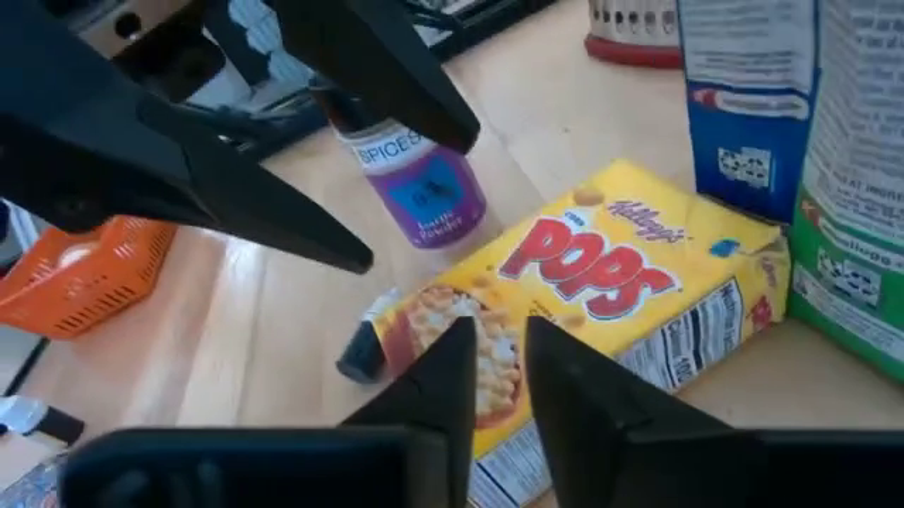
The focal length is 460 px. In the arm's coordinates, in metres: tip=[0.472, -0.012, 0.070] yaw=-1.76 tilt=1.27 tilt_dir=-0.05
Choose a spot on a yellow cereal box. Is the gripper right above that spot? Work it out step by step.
Yellow cereal box: pixel (651, 270)
Where the gripper would land: (576, 463)
Gap right in the image ≈ 0.042 m
Gap up in the image ≈ 0.035 m
Image right, in the arm's axes = (cos(yaw), sin(yaw)) = (cos(-1.76), sin(-1.76)) = (-0.188, -0.982)
Image up, in the arm's axes = (-sin(yaw), cos(yaw)) = (0.982, -0.188)
Move = gap right * image right + gap up * image up = 0.042 * (-0.188, -0.982) + 0.035 * (0.982, -0.188) = (0.026, -0.048) m
Target = tip + move = (0.472, -0.012) + (0.026, -0.048) = (0.498, -0.060) m
Distance to move = sqrt(0.026^2 + (-0.048)^2) = 0.055 m
Lined up (within 0.02 m)? 0.055 >= 0.02, so no
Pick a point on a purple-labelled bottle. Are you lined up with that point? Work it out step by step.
Purple-labelled bottle: pixel (418, 174)
Where the gripper would land: (576, 463)
Gap right in the image ≈ -0.030 m
Gap up in the image ≈ 0.102 m
Image right, in the arm's axes = (cos(yaw), sin(yaw)) = (cos(-1.76), sin(-1.76)) = (-0.188, -0.982)
Image up, in the arm's axes = (-sin(yaw), cos(yaw)) = (0.982, -0.188)
Move = gap right * image right + gap up * image up = -0.030 * (-0.188, -0.982) + 0.102 * (0.982, -0.188) = (0.106, 0.010) m
Target = tip + move = (0.472, -0.012) + (0.106, 0.010) = (0.578, -0.002) m
Distance to move = sqrt(0.106^2 + 0.010^2) = 0.106 m
Lined up (within 0.02 m)? 0.106 >= 0.02, so no
